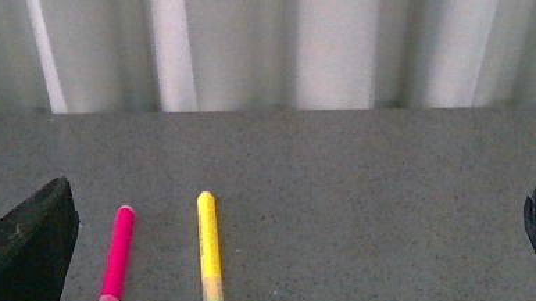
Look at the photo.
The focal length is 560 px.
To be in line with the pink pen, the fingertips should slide 113 mm left.
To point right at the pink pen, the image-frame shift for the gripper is down.
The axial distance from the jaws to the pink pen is 224 mm.
